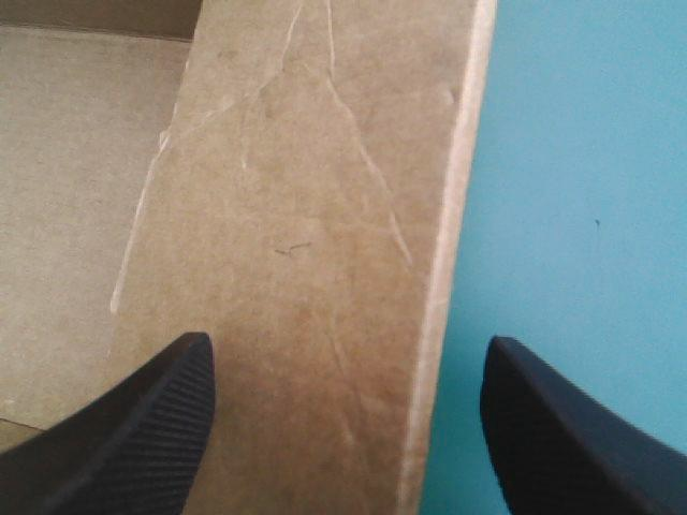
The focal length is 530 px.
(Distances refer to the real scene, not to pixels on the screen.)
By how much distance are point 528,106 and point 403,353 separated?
0.138 meters

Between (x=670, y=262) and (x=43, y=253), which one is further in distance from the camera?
(x=43, y=253)

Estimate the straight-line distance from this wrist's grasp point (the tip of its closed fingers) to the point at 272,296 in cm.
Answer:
2.5

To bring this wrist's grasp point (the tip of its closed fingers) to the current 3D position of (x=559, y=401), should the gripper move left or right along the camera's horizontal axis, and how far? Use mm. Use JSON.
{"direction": "right", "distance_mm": 35}

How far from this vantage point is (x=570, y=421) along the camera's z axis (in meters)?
0.084

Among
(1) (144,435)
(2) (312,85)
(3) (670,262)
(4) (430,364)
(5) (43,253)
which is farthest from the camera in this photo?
(5) (43,253)

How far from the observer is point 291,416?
118mm

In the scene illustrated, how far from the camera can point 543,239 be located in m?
0.200

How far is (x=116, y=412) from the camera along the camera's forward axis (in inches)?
3.32

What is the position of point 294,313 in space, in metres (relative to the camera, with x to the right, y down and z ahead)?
(-0.011, 0.019, 0.124)

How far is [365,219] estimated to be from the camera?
0.401 ft

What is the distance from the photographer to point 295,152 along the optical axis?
137 mm

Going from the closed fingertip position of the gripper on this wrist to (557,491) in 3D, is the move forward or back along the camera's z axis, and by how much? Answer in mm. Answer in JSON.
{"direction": "back", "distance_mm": 38}

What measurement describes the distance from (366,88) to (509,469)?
91 mm

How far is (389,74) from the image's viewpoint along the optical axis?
0.130 meters

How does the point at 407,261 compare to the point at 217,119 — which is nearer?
the point at 407,261

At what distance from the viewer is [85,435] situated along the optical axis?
77 millimetres

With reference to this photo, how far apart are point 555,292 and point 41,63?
0.252 metres

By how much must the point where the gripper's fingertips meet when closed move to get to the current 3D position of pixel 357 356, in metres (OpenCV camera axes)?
(0.002, -0.005, -0.008)

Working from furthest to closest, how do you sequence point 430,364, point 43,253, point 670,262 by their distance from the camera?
point 43,253, point 670,262, point 430,364

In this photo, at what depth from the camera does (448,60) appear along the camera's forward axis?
123 millimetres

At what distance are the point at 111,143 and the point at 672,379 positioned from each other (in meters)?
0.244

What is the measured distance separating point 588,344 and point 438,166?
11.4cm

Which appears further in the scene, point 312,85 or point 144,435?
point 312,85

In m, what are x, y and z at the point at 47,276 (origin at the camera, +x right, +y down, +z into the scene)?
(-0.130, 0.019, 0.236)

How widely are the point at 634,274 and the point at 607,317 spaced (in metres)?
0.019

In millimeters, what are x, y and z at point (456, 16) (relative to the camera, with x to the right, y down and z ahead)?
(27, -50, 124)
